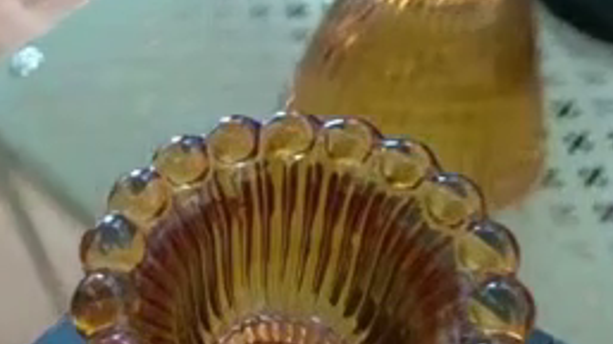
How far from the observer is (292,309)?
0.301 ft

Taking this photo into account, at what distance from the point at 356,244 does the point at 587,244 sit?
12.4cm

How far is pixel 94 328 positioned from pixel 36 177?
144 mm

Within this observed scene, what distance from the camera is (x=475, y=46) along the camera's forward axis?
17.5cm

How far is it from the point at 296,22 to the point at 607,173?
9.6cm

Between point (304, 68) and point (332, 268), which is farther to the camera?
point (304, 68)

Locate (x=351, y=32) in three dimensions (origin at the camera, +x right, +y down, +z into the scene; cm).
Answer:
(1.0, -3.2, 17.9)

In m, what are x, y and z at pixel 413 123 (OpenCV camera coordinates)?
(0.023, -0.011, 0.179)

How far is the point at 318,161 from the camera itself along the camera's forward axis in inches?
3.16

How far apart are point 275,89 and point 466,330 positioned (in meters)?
0.157

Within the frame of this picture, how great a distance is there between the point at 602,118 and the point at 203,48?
0.111 metres

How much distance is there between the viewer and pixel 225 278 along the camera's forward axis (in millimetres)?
86

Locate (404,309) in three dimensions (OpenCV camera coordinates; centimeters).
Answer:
(1.0, 1.5, 8.8)

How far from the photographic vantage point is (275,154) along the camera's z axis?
0.263 ft

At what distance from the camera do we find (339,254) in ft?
0.280

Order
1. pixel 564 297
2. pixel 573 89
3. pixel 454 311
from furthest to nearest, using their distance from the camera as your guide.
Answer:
pixel 573 89 → pixel 564 297 → pixel 454 311

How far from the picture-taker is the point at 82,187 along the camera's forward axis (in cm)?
19.5

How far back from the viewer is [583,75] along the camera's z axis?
0.749 feet

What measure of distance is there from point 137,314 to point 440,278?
29 mm

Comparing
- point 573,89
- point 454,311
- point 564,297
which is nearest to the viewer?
point 454,311

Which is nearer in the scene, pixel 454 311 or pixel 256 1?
pixel 454 311

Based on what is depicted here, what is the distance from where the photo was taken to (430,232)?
0.078 m
